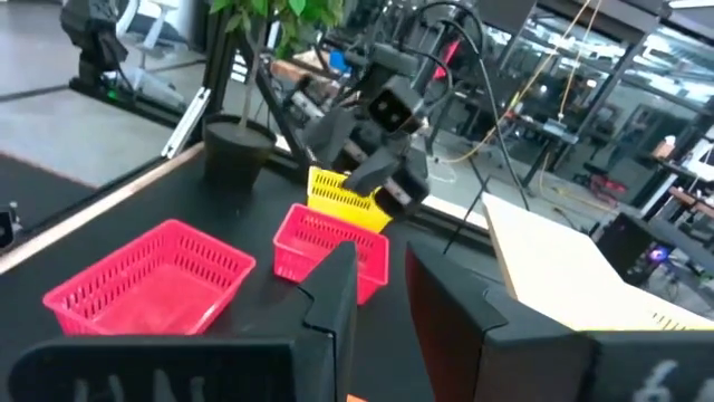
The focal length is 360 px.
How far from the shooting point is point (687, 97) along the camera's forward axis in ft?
12.442

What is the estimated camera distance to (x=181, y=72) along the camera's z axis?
3.232 m

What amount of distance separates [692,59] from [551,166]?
5.430 feet

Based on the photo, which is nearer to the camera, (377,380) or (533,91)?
(377,380)

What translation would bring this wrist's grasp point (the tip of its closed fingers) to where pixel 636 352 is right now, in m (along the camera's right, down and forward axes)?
(0.017, -0.004, -0.074)

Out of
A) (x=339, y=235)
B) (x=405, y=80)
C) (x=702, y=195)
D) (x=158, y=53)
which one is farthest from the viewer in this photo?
(x=702, y=195)

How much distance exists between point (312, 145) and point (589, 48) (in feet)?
15.453

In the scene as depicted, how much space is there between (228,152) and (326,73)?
134.8 cm

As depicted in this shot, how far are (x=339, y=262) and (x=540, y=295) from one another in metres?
0.371

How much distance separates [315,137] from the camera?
0.371 m

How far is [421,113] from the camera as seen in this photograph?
0.373 meters

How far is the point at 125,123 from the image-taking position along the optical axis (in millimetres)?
2431

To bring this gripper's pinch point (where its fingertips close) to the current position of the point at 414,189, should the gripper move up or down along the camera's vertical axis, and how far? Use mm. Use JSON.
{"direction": "up", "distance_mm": 31}

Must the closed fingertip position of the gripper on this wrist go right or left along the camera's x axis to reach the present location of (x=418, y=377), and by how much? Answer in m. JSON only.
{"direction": "right", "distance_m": 0.065}

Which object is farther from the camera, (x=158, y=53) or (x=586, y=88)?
(x=586, y=88)

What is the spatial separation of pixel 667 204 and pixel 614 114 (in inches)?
43.75

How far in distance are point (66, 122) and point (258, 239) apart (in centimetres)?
236.3

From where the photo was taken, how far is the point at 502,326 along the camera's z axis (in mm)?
61

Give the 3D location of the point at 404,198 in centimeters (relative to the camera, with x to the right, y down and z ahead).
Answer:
(5.5, -0.3, 39.8)

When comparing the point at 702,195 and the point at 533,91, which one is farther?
the point at 533,91

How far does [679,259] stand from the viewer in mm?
3062

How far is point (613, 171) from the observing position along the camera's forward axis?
4.115 meters

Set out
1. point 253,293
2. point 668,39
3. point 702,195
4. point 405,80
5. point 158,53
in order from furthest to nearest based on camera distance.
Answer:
point 668,39 → point 702,195 → point 158,53 → point 253,293 → point 405,80

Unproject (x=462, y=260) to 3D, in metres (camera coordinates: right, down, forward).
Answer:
(0.206, 0.113, 0.691)

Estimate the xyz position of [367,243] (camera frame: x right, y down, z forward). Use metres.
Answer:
(0.020, 0.065, 0.552)

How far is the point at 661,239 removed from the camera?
2972mm

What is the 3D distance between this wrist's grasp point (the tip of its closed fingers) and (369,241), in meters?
0.444
